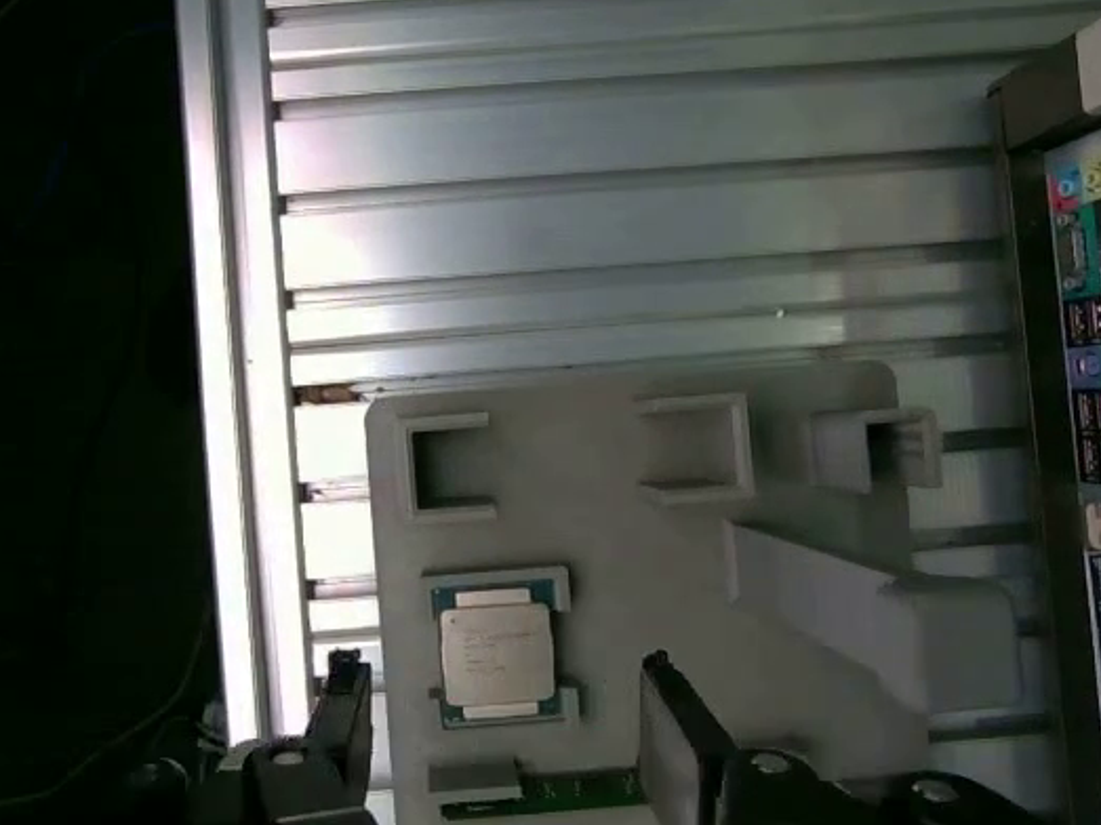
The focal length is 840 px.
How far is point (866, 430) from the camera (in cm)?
29.9
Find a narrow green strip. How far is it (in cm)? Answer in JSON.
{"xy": [575, 792], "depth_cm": 31.6}
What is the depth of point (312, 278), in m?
0.346
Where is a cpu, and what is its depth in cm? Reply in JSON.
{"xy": [499, 649], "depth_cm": 32.0}
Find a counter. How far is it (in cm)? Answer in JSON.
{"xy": [605, 127], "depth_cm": 34.6}
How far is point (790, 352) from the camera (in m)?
0.345
